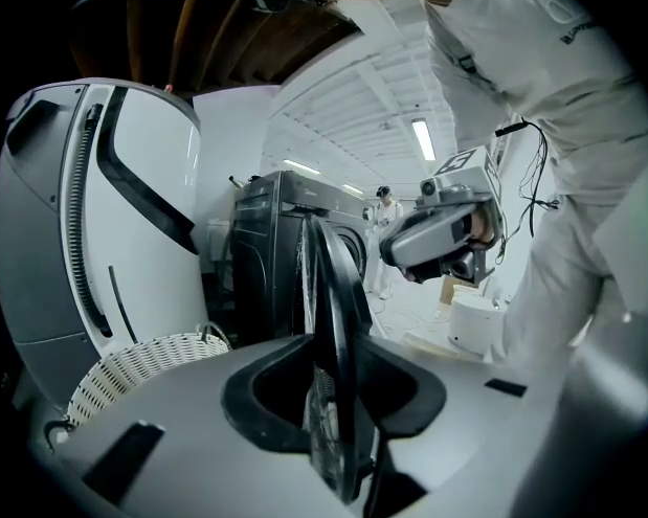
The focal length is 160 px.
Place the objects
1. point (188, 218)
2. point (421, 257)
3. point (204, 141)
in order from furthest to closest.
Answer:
point (204, 141) → point (188, 218) → point (421, 257)

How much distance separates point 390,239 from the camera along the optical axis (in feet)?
0.43

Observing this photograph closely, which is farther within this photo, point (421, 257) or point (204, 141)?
point (204, 141)

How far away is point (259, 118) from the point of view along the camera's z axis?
1.46 meters

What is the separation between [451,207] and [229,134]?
2.05 meters

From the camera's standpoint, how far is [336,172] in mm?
4554

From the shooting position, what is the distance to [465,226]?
0.391 feet

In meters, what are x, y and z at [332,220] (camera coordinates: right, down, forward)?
(0.031, -0.147, 0.589)

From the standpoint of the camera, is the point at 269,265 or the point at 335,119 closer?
the point at 269,265

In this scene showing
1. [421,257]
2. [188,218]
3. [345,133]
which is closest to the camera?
[421,257]

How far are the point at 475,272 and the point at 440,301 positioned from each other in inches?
119.61

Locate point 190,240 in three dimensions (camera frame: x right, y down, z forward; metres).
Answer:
(-0.405, -0.057, 0.399)

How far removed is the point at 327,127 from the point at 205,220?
2644mm

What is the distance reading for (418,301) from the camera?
7.783ft

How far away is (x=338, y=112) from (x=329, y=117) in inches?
8.65

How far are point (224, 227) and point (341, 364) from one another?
1429 millimetres

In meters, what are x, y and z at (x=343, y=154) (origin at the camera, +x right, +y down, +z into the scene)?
(0.469, -2.565, 3.440)

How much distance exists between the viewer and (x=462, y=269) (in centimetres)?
13.9

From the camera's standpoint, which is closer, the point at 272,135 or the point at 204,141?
the point at 204,141

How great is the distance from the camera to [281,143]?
3.11m

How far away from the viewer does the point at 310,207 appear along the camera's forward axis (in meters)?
0.51

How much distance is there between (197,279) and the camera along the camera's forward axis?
0.45 m

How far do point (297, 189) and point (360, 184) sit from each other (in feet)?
19.03
